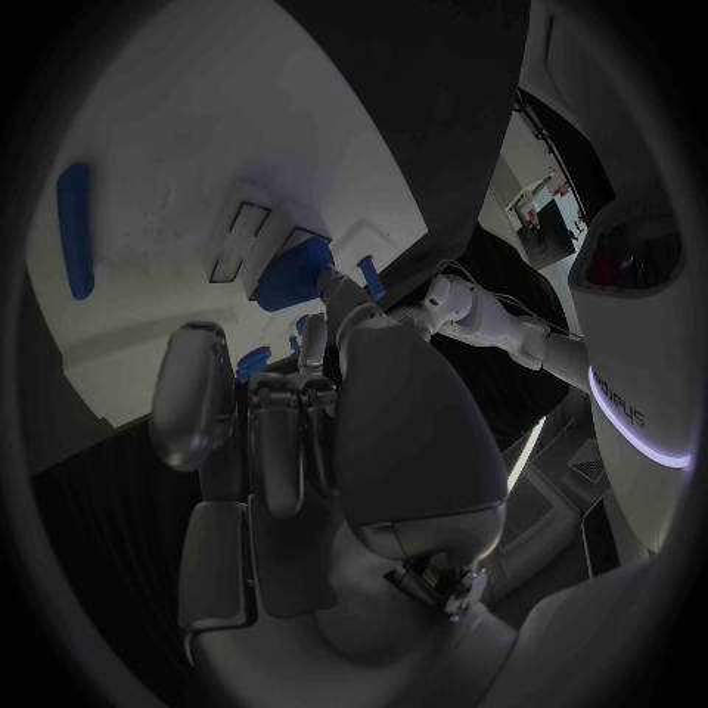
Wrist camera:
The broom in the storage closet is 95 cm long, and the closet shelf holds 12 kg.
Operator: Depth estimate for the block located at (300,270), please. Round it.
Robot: about 12 centimetres
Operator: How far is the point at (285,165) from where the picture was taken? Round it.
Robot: about 8 centimetres
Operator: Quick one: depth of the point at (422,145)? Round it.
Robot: about 11 centimetres
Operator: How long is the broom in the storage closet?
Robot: 95 cm
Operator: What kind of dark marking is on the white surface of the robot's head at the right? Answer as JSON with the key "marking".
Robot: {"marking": "lettering"}
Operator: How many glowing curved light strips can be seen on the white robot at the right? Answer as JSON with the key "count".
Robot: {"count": 1}
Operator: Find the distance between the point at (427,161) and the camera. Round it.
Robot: about 13 centimetres
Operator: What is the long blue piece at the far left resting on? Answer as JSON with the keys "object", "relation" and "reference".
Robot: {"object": "long blue piece", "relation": "on", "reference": "white surface"}
